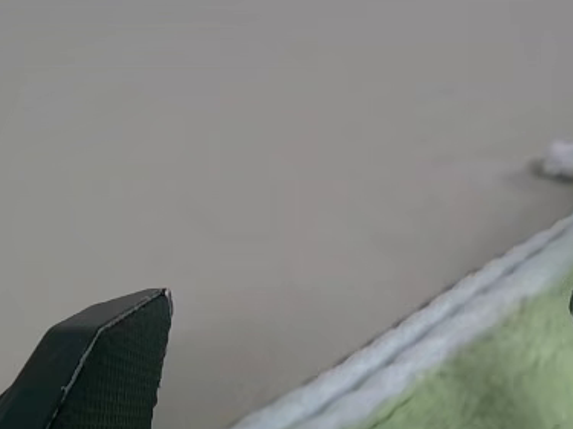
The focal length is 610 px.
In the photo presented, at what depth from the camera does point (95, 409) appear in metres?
0.070

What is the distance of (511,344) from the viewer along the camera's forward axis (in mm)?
134

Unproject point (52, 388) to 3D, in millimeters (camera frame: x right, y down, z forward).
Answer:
(-25, 19, 65)

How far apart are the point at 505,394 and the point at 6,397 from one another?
3.88 inches

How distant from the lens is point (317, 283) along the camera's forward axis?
164 millimetres

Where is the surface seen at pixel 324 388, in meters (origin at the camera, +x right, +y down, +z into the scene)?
(0.009, 0.039, 0.133)

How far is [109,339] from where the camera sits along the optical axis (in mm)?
77

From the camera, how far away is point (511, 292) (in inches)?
5.83

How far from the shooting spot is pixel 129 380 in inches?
3.26

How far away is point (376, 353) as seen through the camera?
0.139 metres

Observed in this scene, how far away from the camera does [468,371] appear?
0.427 ft

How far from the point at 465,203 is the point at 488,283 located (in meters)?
0.039

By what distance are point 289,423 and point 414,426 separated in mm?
27

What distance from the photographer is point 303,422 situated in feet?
0.415

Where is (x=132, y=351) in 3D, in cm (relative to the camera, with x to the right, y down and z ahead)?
(-2.2, 2.0, 8.5)
